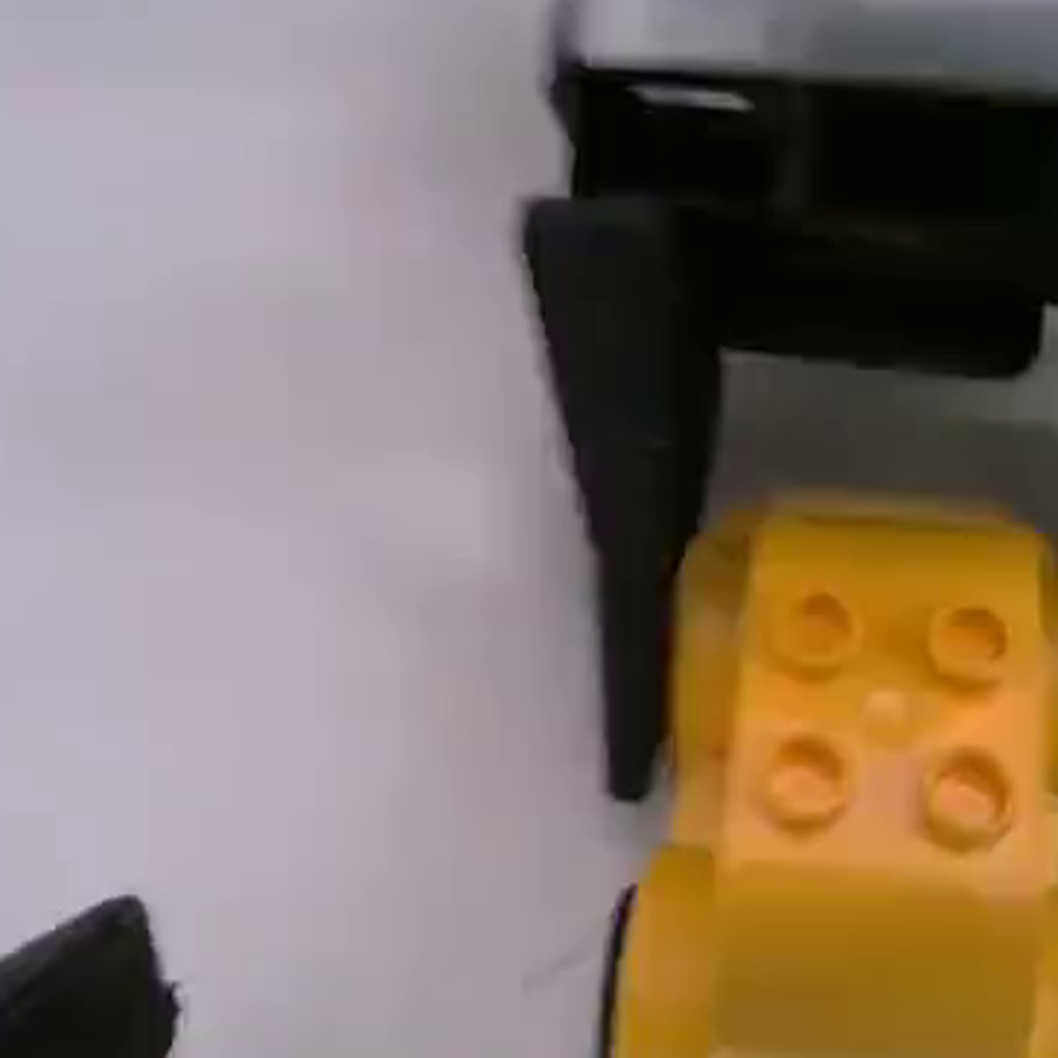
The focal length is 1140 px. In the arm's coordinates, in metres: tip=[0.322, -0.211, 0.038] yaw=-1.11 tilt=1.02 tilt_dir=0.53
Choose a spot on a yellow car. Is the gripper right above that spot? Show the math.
Yellow car: at (893, 840)
Where the gripper would land: (728, 1028)
Offset right in the image: about 0.020 m
Offset up in the image: about 0.017 m
Image right, in the arm's axes = (cos(yaw), sin(yaw)) = (cos(-1.11), sin(-1.11)) = (0.445, -0.896)
Image up, in the arm's axes = (-sin(yaw), cos(yaw)) = (0.896, 0.445)
Move = offset right * image right + offset up * image up = 0.020 * (0.445, -0.896) + 0.017 * (0.896, 0.445) = (0.024, -0.010) m
Target = tip + move = (0.322, -0.211) + (0.024, -0.010) = (0.346, -0.221) m
Distance to move = sqrt(0.024^2 + (-0.010)^2) = 0.026 m
Lined up (within 0.02 m)? 0.026 >= 0.02, so no
